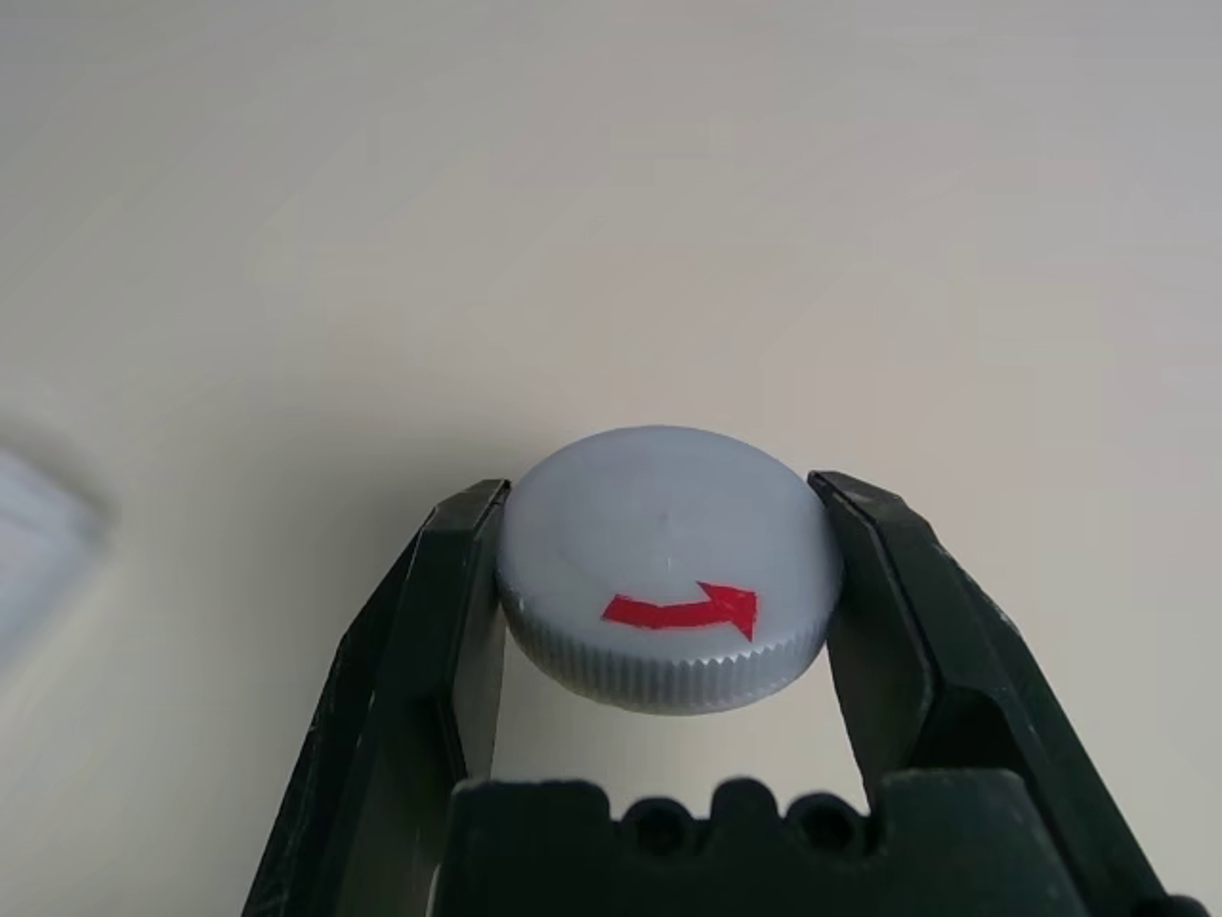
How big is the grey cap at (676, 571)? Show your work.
True span ≈ 4.9 cm
Endpoints: (499, 571), (839, 571)
Span in the image = 839 - 499 = 340 px
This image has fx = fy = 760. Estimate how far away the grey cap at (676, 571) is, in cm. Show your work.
Depth = focal length * true span / span in the image = 760 * 4.9 / 340 = 11.0 cm
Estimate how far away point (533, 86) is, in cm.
33.0
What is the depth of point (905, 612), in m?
0.09
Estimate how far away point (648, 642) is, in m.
0.10
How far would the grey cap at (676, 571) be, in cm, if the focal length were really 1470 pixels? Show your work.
Depth = focal length * true span / span in the image = 1470 * 4.9 / 340 = 21.2 cm
